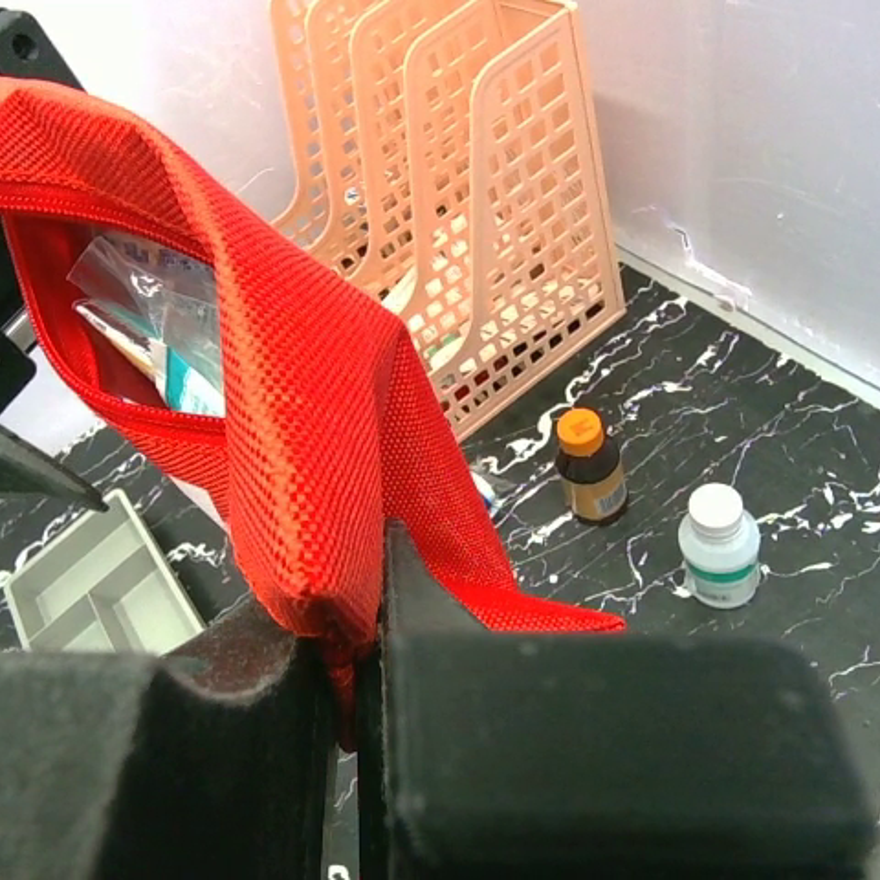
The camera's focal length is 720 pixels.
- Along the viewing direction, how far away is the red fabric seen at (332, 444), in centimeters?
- About 10 centimeters.
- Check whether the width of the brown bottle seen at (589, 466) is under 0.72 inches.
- No
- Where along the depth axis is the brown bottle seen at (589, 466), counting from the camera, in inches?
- 19 inches from the camera.
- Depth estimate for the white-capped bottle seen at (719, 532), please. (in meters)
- Estimated at 0.41 meters.
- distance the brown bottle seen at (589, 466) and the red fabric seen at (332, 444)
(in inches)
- Just about 16 inches.
